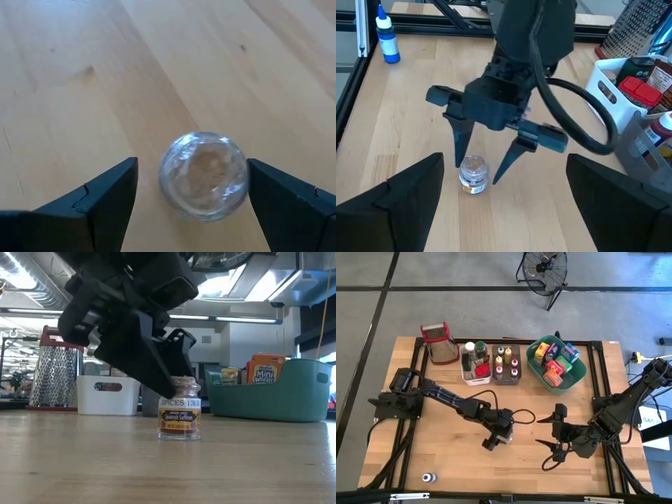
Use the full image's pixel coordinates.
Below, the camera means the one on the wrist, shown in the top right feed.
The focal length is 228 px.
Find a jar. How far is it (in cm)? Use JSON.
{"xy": [472, 173], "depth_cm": 29.5}
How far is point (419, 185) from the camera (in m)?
0.077
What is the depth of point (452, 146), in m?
0.385
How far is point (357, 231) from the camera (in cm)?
4.6
